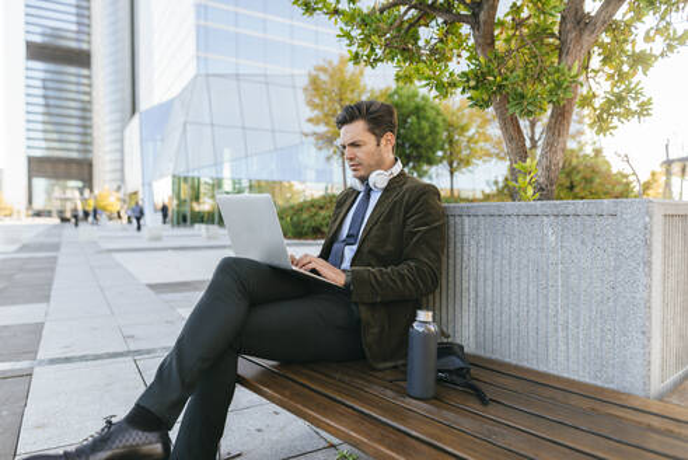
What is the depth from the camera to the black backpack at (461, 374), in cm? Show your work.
Edge pixels: (451, 341), (482, 404)
Real size across the view: about 27.9 cm
Size in pixels = sqrt((482 - 451)^2 + (404 - 341)^2) = 70 px
Focal length: about 460 px
Distance from the camera = focal length * real size / size in pixels = 460 * 27.9 / 70 = 183.3 cm
